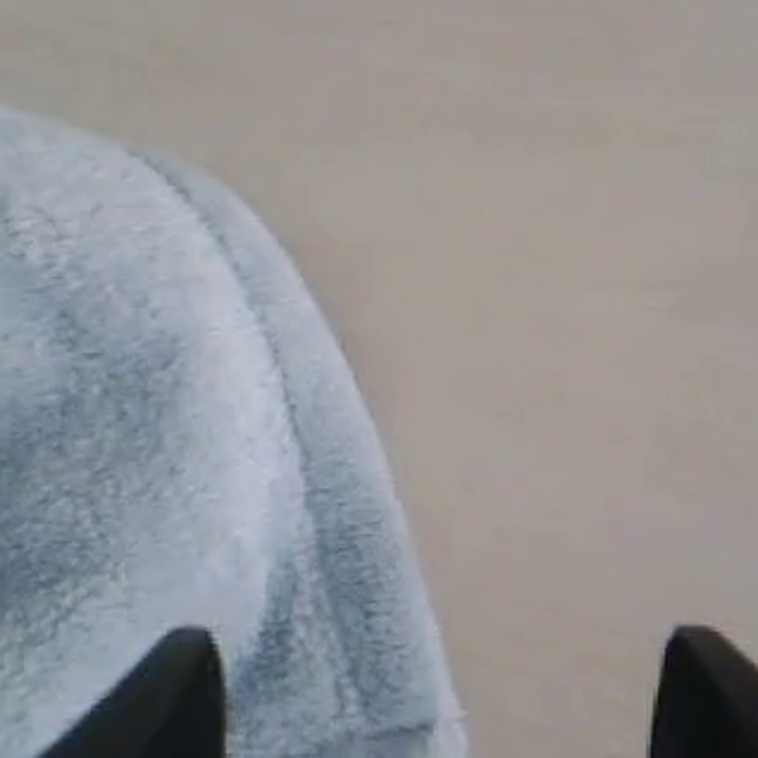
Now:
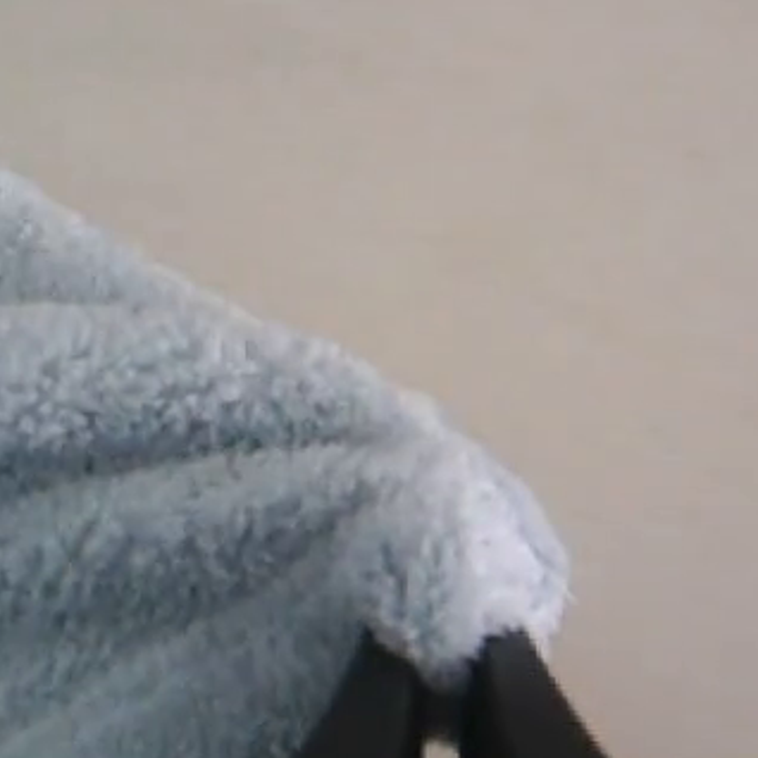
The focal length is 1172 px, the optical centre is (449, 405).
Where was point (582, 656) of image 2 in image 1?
out of view
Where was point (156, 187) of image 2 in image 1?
[419, 242]
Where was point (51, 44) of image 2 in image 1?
[317, 120]
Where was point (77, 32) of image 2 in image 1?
[339, 108]
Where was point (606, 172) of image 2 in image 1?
out of view
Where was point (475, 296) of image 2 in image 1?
[725, 331]
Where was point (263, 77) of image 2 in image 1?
[510, 139]
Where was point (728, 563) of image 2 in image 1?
out of view
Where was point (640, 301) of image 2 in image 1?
out of view
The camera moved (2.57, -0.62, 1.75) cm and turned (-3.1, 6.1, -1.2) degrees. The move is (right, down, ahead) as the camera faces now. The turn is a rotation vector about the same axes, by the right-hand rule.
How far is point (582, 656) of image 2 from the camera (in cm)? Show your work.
Match in image 1: out of view, so can't triangulate
Estimated depth ≈ 19.9 cm
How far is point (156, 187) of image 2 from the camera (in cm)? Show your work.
Match in image 1: (419, 242)
Lens distortion: small
With the camera's turn undone = (419, 242) rotated by (3.1, -6.1, 1.2) degrees = (297, 173)
Shift in x = 297 - 156 = 141 px
Pixels from centre = 297 - 449 = -152 px
Depth = (focal length × move right - pixels from centre × move ahead) / shift = (1172 × 2.57 - (-152) × 1.75) / 141 = (3012.04 - (-266)) / 141 = 3278.04 / 141 = 23.2 cm
